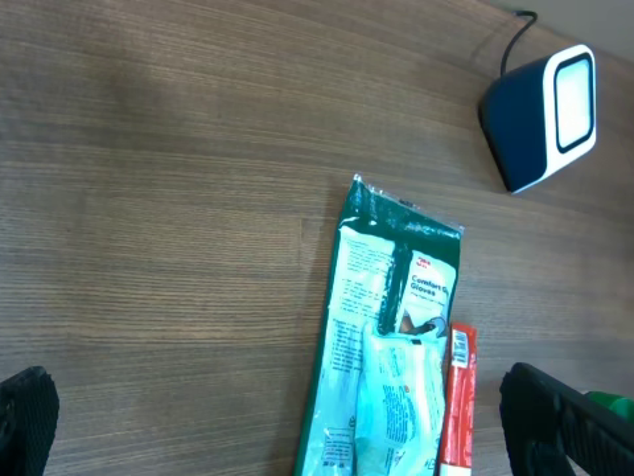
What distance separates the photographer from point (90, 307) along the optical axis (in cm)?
26.8

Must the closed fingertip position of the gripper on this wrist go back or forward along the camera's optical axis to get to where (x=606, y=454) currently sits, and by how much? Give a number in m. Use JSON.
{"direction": "back", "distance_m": 0.028}

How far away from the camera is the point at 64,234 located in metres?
0.266

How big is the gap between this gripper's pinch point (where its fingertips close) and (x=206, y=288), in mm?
224

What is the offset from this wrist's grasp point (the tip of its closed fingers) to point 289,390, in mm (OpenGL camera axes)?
(-12, -82, -231)

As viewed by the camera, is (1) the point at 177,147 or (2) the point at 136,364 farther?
(1) the point at 177,147

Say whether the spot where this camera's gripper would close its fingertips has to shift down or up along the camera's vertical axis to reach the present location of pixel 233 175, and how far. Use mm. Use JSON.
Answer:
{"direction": "up", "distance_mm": 83}

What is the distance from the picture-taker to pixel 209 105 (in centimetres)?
32.9

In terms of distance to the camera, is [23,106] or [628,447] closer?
[628,447]

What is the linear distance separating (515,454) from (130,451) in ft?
0.846

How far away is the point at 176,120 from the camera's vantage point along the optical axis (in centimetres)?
31.4

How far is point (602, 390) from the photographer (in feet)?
1.663

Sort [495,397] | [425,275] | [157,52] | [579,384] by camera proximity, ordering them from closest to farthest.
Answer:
[157,52]
[425,275]
[495,397]
[579,384]

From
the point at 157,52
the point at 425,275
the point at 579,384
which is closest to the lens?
the point at 157,52

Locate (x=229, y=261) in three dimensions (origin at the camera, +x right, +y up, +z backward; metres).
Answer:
(-0.066, -0.017, -0.318)

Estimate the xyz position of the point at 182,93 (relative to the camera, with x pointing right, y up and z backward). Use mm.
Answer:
(-103, 111, -320)

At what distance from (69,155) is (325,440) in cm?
26.9

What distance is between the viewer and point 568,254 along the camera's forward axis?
1.690 ft

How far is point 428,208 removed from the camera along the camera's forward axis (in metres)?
0.422

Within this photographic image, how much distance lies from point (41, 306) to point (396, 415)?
25.3 centimetres

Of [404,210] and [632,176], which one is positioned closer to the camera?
[404,210]

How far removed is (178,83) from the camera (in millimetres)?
320

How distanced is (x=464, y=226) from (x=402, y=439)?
0.221 metres

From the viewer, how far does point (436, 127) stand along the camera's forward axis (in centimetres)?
44.3

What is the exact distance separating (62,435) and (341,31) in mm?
394

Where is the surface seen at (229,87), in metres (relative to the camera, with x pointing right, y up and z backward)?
(-0.071, 0.120, -0.339)

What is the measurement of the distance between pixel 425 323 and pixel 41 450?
1.092 ft
